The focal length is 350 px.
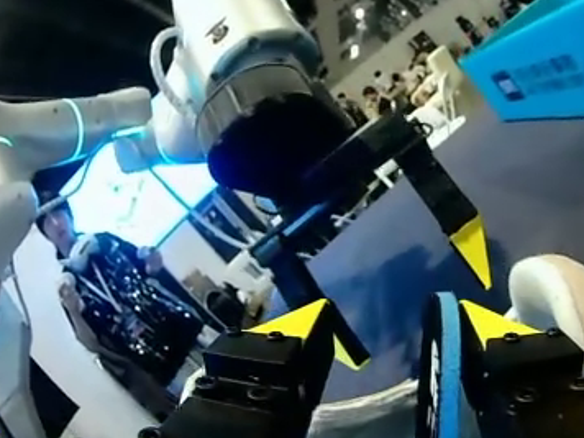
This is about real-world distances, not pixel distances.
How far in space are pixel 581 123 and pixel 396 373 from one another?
14.38 inches

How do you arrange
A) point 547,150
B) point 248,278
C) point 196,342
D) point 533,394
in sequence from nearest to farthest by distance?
point 533,394
point 547,150
point 196,342
point 248,278

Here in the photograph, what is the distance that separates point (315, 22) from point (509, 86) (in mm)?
7449

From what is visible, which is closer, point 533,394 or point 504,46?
point 533,394

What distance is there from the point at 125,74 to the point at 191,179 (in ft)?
17.150

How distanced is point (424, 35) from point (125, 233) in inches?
258.63

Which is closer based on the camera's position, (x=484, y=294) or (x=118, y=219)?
(x=484, y=294)

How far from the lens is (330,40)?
681.5cm

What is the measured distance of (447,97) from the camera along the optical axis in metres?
2.322

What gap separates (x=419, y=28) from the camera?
586.3 cm

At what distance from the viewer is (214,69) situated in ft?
0.722

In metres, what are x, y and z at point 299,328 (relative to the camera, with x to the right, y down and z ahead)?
(0.001, 0.033, 0.103)

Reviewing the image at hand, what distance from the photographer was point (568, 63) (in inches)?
10.31

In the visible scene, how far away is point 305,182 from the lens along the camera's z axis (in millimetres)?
202

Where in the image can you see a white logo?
[435,387]

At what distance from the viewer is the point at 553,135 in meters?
0.344

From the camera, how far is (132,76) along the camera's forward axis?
5.775 metres

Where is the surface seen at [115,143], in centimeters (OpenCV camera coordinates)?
(-35.8, -13.0, 60.9)
